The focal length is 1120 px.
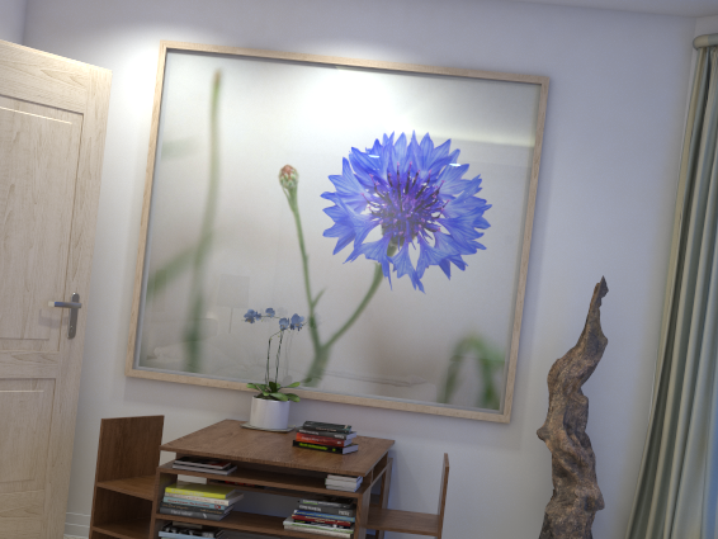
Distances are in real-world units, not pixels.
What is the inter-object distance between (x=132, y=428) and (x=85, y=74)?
4.82ft

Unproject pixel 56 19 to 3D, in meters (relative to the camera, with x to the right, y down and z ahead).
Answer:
(-1.32, -1.09, 5.05)

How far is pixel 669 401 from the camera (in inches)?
175

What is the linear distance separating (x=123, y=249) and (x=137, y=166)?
364 mm

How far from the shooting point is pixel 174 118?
4.95 m

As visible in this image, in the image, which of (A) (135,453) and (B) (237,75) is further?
(B) (237,75)

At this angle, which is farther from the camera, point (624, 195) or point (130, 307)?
point (130, 307)

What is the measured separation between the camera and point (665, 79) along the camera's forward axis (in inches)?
183

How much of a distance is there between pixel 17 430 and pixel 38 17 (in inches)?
71.3

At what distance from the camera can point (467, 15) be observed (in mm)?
4778

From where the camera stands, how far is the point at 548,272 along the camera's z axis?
4.70m

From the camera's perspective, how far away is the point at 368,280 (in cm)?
480

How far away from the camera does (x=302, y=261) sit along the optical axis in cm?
485

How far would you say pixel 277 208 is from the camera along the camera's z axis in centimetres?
487

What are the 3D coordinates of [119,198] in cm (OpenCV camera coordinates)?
(-104, -31, 498)

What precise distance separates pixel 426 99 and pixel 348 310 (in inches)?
37.6

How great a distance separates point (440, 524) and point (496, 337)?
922 millimetres

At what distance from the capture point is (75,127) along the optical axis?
4726 millimetres

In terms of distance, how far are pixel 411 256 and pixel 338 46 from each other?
0.95 meters

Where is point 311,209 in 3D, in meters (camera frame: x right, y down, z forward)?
(-0.20, -0.25, 4.85)
